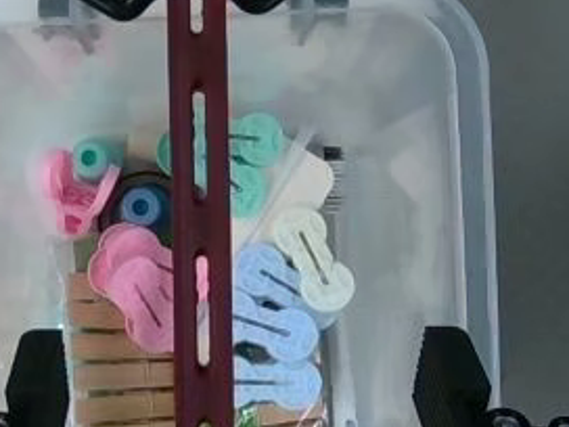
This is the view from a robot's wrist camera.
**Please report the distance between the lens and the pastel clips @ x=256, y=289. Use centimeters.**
41.9 cm

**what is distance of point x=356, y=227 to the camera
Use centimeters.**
44.9 cm

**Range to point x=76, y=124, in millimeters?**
390 mm

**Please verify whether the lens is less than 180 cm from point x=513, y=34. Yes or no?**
yes

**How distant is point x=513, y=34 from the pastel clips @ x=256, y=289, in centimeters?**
69.0 cm

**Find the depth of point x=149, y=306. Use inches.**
15.1 in

